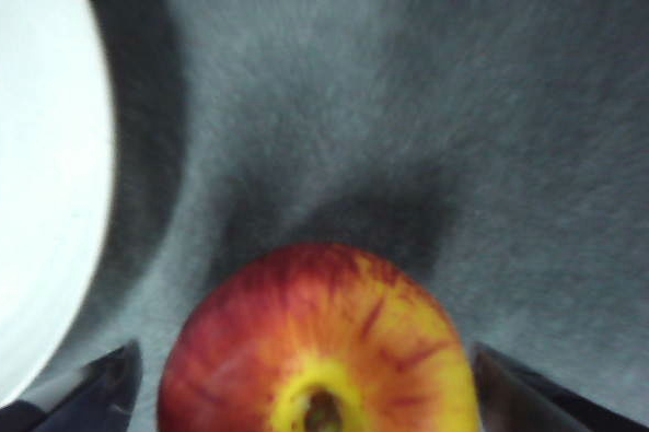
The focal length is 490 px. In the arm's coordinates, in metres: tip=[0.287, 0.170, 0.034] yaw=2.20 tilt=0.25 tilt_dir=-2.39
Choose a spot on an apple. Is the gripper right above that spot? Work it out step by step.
Apple: pixel (319, 369)
Going straight down, the gripper lands at: (307, 356)
Error right in the picture: about 0.003 m
Error up in the picture: about 0.010 m (measured parallel to the ground, though from here the point appears below the landing spot)
Picture right, in the arm's axes = (cos(yaw), sin(yaw)) = (cos(2.20), sin(2.20)) = (-0.589, 0.808)
Picture up, in the arm's axes = (-sin(yaw), cos(yaw)) = (-0.808, -0.589)
Move = error right * picture right + error up * picture up = 0.003 * (-0.589, 0.808) + 0.010 * (-0.808, -0.589) = (-0.010, -0.003) m
Target = tip + move = (0.287, 0.170) + (-0.010, -0.003) = (0.277, 0.167) m
Length of the move = sqrt((-0.010)^2 + (-0.003)^2) = 0.010 m
Lined up (within 0.02 m)? 0.010 < 0.02, so yes
